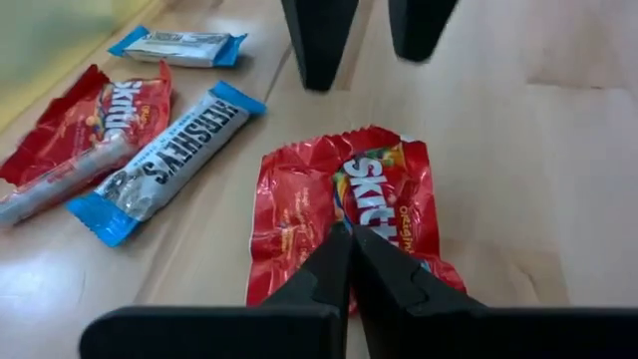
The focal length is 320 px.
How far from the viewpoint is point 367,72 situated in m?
0.18

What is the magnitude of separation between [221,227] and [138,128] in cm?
7.9

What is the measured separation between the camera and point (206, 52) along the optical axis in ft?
0.63

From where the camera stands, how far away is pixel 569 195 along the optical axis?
0.12 m

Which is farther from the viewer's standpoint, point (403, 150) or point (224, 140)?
point (224, 140)

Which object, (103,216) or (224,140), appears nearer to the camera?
(103,216)

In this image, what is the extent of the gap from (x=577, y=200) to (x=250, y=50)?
19.2 centimetres

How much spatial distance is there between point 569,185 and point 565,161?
0.01 metres

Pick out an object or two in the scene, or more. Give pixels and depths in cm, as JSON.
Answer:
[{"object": "blue-and-white bar", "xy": [163, 150], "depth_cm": 14.5}, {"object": "red candy packet", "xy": [339, 215], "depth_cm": 11.1}]

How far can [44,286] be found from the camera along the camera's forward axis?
4.85 inches

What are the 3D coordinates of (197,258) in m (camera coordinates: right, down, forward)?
(-0.048, 0.029, 0.123)

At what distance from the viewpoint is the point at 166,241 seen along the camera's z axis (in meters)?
0.13

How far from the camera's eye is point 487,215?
0.12m

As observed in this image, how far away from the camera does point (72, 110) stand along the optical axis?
0.564 feet

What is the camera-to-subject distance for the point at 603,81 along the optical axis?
0.16m

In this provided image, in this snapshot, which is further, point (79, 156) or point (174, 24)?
point (174, 24)

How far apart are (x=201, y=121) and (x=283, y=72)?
0.06 m

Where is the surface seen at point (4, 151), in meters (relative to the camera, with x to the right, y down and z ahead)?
(-0.175, -0.017, 0.176)
